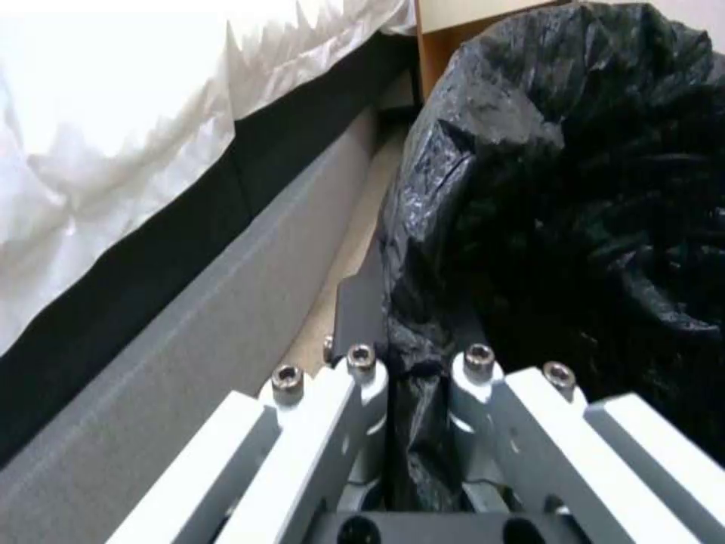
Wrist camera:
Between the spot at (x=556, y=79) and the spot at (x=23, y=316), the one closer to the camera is the spot at (x=556, y=79).
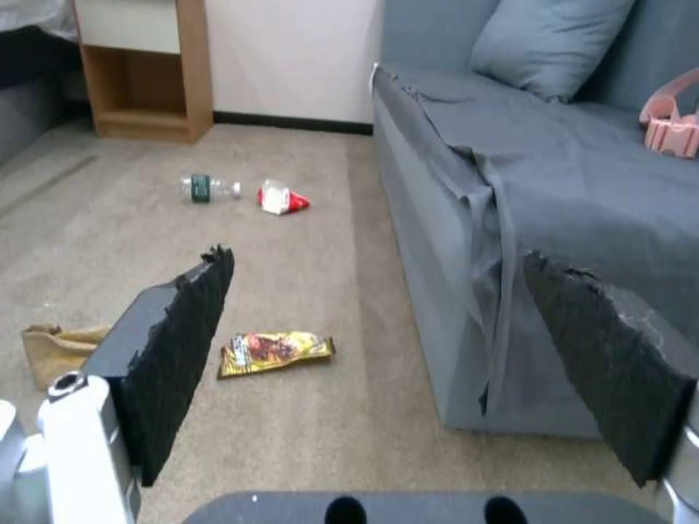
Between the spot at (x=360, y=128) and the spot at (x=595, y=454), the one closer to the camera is the spot at (x=595, y=454).
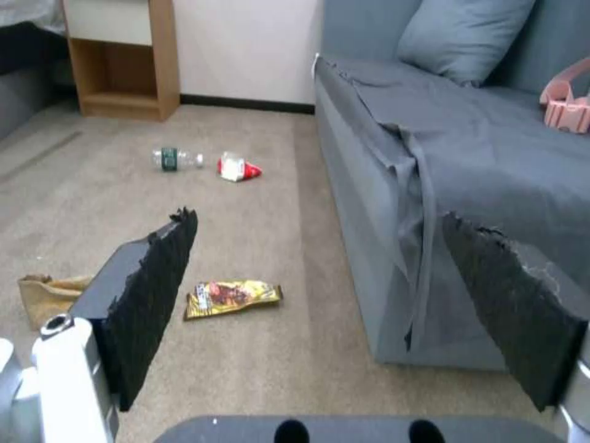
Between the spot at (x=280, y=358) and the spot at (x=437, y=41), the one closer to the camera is the spot at (x=280, y=358).
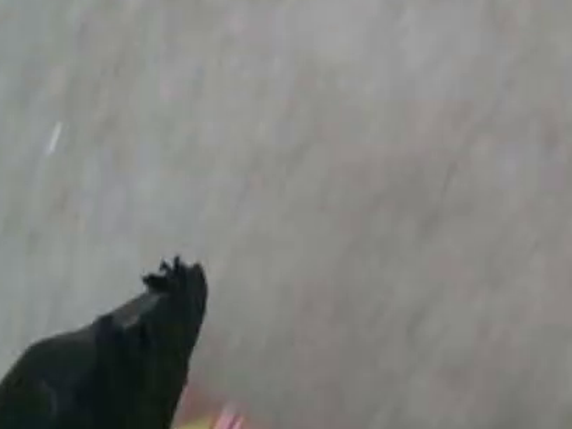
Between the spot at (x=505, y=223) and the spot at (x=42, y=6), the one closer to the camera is the spot at (x=505, y=223).
